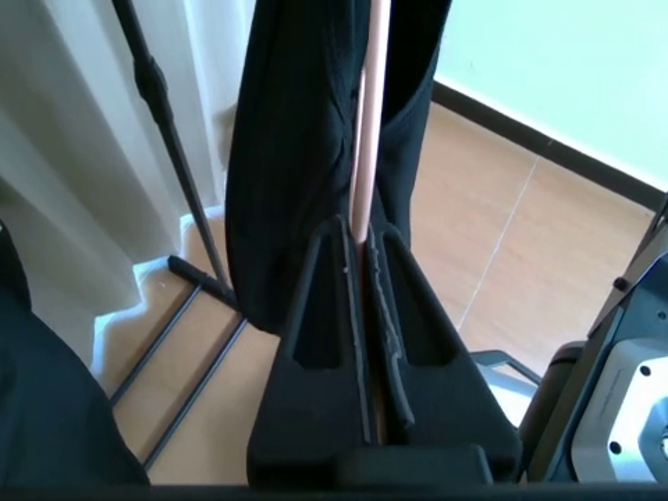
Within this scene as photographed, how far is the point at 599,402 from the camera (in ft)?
1.06

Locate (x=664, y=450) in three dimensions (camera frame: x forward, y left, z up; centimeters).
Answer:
(31.8, -22.8, -13.8)

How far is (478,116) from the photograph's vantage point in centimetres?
160.1

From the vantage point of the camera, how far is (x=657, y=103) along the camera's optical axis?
4.152 feet

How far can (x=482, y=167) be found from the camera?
1.57m

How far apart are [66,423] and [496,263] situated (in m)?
1.23

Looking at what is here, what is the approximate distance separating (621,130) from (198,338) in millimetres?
1372

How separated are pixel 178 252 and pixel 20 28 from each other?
2.598ft

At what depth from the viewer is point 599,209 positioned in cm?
151.8

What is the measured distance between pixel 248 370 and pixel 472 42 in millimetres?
1174

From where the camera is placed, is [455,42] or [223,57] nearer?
[223,57]

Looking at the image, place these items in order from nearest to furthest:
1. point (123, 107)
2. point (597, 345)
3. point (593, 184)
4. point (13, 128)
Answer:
point (597, 345), point (13, 128), point (123, 107), point (593, 184)

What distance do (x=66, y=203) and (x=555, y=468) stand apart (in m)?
0.90

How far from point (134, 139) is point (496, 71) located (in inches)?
43.70

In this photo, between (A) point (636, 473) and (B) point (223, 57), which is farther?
(B) point (223, 57)

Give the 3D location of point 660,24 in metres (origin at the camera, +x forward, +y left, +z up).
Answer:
(1.111, -0.784, 0.544)

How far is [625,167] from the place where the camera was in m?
1.47

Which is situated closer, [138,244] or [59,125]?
[59,125]

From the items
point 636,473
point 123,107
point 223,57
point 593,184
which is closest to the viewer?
point 636,473

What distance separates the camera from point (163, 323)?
1232mm

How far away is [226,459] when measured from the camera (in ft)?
3.62

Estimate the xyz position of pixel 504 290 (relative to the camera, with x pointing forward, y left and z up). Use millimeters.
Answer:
(1380, -510, -119)

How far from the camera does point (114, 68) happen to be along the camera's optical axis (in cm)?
80.6
